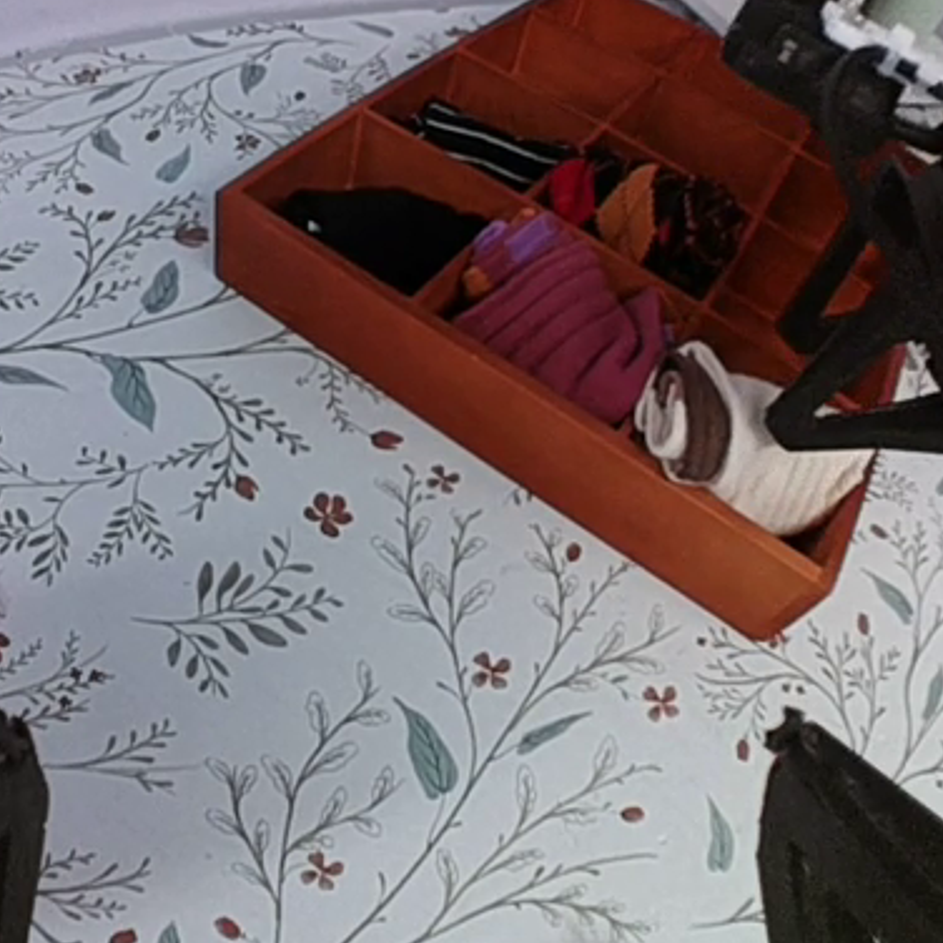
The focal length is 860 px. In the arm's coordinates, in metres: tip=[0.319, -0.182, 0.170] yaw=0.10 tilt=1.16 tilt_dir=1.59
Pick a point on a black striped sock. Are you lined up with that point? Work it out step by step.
Black striped sock: at (480, 141)
Where the gripper would land if lowered straight down: (304, 883)
Error right in the image ~ 0.060 m
Error up in the image ~ 0.306 m
Image right, in the arm's axes = (cos(yaw), sin(yaw)) = (cos(0.10), sin(0.10)) = (0.995, 0.100)
Image up, in the arm's axes = (-sin(yaw), cos(yaw)) = (-0.100, 0.995)
Move = error right * image right + error up * image up = 0.060 * (0.995, 0.100) + 0.306 * (-0.100, 0.995) = (0.029, 0.310) m
New position = tip + move = (0.319, -0.182) + (0.029, 0.310) = (0.348, 0.128) m
Length of the move = sqrt(0.029**2 + 0.310**2) = 0.311 m
Lined up (within 0.02 m)? 0.311 >= 0.02, so no
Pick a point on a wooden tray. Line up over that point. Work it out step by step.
Wooden tray: at (505, 417)
Where the gripper would land if lowered straight down: (304, 883)
Error right in the image ~ 0.061 m
Error up in the image ~ 0.157 m
Image right, in the arm's axes = (cos(yaw), sin(yaw)) = (cos(0.10), sin(0.10)) = (0.995, 0.100)
Image up, in the arm's axes = (-sin(yaw), cos(yaw)) = (-0.100, 0.995)
Move = error right * image right + error up * image up = 0.061 * (0.995, 0.100) + 0.157 * (-0.100, 0.995) = (0.045, 0.162) m
New position = tip + move = (0.319, -0.182) + (0.045, 0.162) = (0.364, -0.020) m
Length of the move = sqrt(0.045**2 + 0.162**2) = 0.168 m
Lined up to begin with (within 0.02 m)? 0.168 >= 0.02, so no
